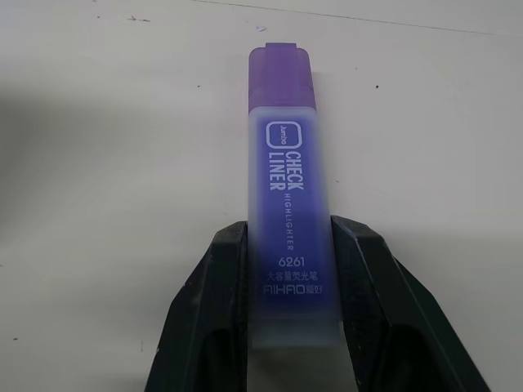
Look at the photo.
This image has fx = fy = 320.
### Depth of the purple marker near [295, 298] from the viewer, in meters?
~0.080 meters

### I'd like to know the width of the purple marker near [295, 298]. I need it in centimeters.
~2.2 centimeters

